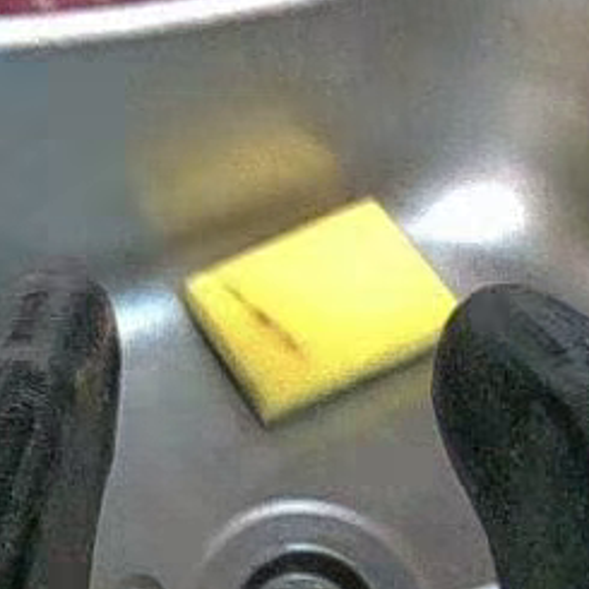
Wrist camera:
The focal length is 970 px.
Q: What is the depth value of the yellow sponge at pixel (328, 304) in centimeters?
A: 39.7 centimeters.
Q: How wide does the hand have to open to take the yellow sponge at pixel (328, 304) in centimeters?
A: 6.8 centimeters.
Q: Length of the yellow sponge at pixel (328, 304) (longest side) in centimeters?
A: 9.7 centimeters.
